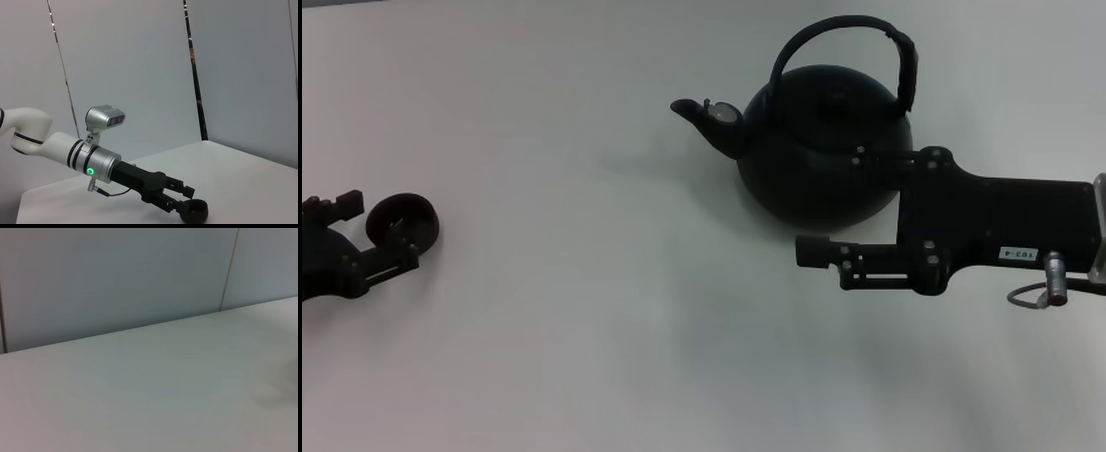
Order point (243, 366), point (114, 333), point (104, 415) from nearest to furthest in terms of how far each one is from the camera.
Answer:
1. point (104, 415)
2. point (243, 366)
3. point (114, 333)

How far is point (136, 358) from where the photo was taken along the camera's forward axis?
15.54 inches

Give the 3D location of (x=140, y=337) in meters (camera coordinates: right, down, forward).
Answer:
(-0.013, -0.004, 0.455)

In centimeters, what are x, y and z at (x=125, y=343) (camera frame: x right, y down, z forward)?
(-3.4, 0.4, 43.4)

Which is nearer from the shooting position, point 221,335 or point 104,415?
point 104,415

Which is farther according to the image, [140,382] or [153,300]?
[153,300]

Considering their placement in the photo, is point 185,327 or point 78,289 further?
point 185,327

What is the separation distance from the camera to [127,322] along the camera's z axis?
489 millimetres

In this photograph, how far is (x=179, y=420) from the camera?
0.29 metres

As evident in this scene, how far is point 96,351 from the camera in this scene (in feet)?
1.32

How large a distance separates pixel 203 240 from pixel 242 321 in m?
0.16

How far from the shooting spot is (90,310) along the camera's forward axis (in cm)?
44.2

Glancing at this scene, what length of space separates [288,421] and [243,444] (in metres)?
0.07

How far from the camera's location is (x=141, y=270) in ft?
1.51

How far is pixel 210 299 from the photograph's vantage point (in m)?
0.58

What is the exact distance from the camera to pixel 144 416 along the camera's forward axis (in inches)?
11.59

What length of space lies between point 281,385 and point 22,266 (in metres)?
0.34

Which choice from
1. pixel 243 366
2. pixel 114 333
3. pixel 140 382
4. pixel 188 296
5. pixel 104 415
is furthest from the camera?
pixel 188 296

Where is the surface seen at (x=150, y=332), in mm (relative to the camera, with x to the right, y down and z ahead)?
(2, -13, 477)

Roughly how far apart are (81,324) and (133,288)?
97 mm

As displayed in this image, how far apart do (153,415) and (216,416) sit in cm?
6.2

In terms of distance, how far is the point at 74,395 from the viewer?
31.3cm

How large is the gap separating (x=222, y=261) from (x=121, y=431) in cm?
39.0
